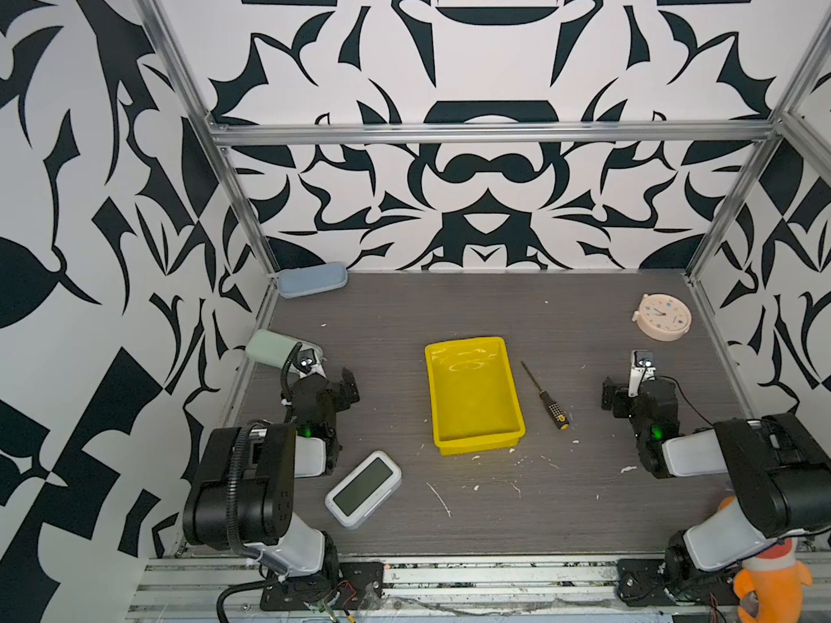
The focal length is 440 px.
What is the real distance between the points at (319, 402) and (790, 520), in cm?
65.0
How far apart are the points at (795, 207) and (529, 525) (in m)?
0.832
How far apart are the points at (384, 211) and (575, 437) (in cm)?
71.7
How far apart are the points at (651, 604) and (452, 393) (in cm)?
54.0
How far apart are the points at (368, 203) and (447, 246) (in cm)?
24.1
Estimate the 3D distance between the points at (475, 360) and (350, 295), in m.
0.414
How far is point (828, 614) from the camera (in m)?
0.734
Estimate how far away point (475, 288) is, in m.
1.236
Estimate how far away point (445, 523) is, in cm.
82.5
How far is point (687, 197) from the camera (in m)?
1.099
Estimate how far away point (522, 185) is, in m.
1.081
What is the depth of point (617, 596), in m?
0.740
